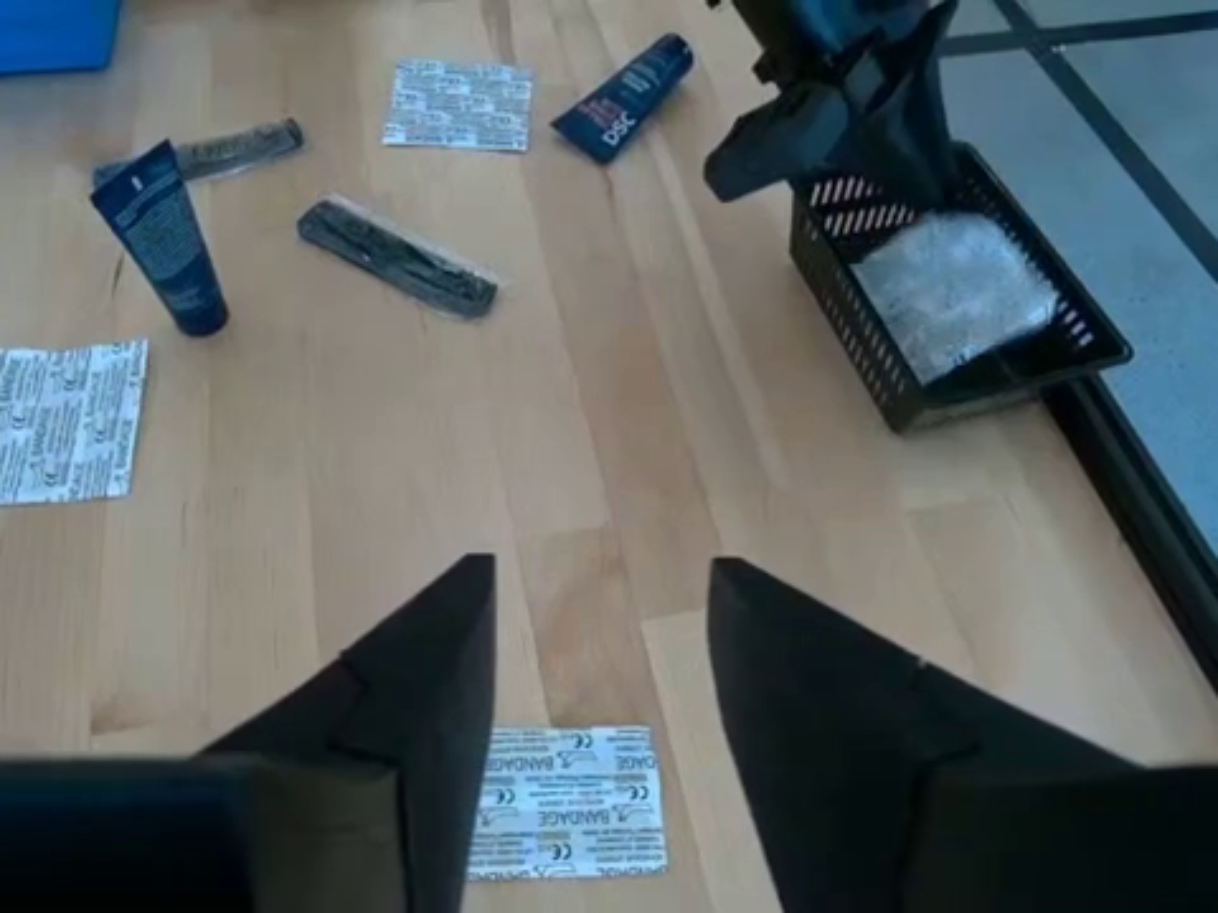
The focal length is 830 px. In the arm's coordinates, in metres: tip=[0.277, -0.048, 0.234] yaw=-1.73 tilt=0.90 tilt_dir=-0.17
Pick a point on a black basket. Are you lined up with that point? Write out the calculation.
Black basket: pixel (851, 216)
Going straight down, the gripper lands at: (552, 829)
Offset right in the image ≈ 0.171 m
Offset up in the image ≈ 0.314 m
Image right, in the arm's axes = (cos(yaw), sin(yaw)) = (cos(-1.73), sin(-1.73)) = (-0.159, -0.987)
Image up, in the arm's axes = (-sin(yaw), cos(yaw)) = (0.987, -0.159)
Move = offset right * image right + offset up * image up = 0.171 * (-0.159, -0.987) + 0.314 * (0.987, -0.159) = (0.283, -0.219) m
Target = tip + move = (0.277, -0.048) + (0.283, -0.219) = (0.560, -0.267) m
Length of the move = sqrt(0.283^2 + (-0.219)^2) = 0.358 m
Lined up (within 0.02 m)? 0.358 >= 0.02, so no
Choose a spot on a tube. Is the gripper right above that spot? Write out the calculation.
Tube: pixel (145, 206)
Going straight down, the gripper lands at: (552, 829)
Offset right in the image ≈ -0.183 m
Offset up in the image ≈ 0.245 m
Image right, in the arm's axes = (cos(yaw), sin(yaw)) = (cos(-1.73), sin(-1.73)) = (-0.159, -0.987)
Image up, in the arm's axes = (-sin(yaw), cos(yaw)) = (0.987, -0.159)
Move = offset right * image right + offset up * image up = -0.183 * (-0.159, -0.987) + 0.245 * (0.987, -0.159) = (0.271, 0.142) m
Target = tip + move = (0.277, -0.048) + (0.271, 0.142) = (0.548, 0.094) m
Length of the move = sqrt(0.271^2 + 0.142^2) = 0.306 m
Lined up (within 0.02 m)? 0.306 >= 0.02, so no
